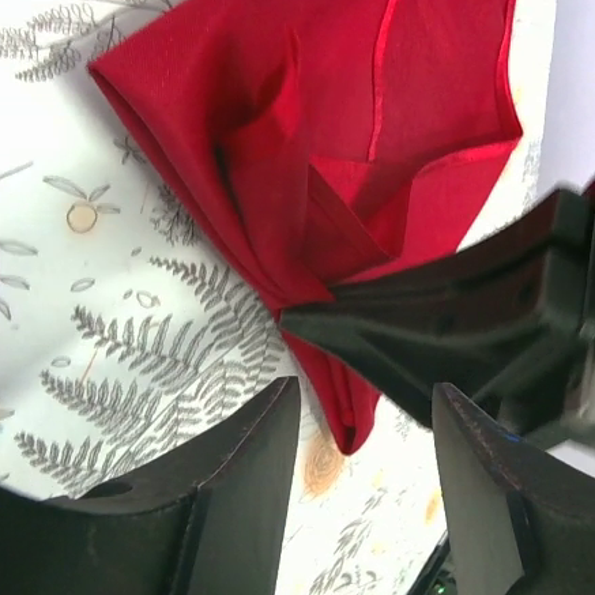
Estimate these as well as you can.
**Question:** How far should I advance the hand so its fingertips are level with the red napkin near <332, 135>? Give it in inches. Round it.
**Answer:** Close to 5 in.

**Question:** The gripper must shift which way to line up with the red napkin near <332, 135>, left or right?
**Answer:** My answer: left.

